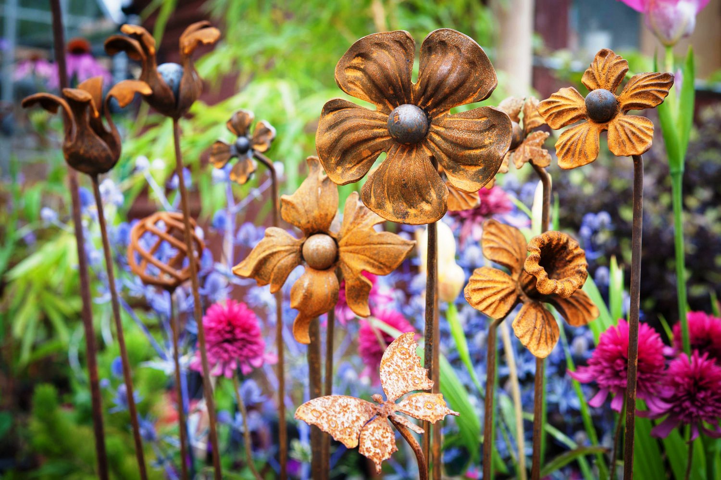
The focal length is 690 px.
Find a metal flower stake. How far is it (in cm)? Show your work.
Position in the image: (177, 104)
Edges: (141, 28), (220, 475)
Size in pixels = sqrt((220 - 141)**2 + (475 - 28)**2) = 454 px
Physical size ~ 40.9 cm
Distance = focal length * physical size / size in pixels = 690 * 40.9 / 454 = 62.2 cm
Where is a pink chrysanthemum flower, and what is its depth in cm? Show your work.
Position in the image: (617, 365)
Edges: (582, 383), (663, 342)
Size in pixels = sqrt((663 - 582)**2 + (383 - 342)**2) = 91 px
Physical size ~ 8.4 cm
Distance = focal length * physical size / size in pixels = 690 * 8.4 / 91 = 63.7 cm
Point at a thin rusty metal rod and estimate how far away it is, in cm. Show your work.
Position in the image: (196, 300)
Edges: (173, 118), (219, 479)
Size in pixels = sqrt((219 - 173)**2 + (479 - 118)**2) = 364 px
Physical size ~ 34.1 cm
Distance = focal length * physical size / size in pixels = 690 * 34.1 / 364 = 64.6 cm
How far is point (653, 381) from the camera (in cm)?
64.2
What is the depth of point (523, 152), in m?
0.57
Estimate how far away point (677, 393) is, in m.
0.63
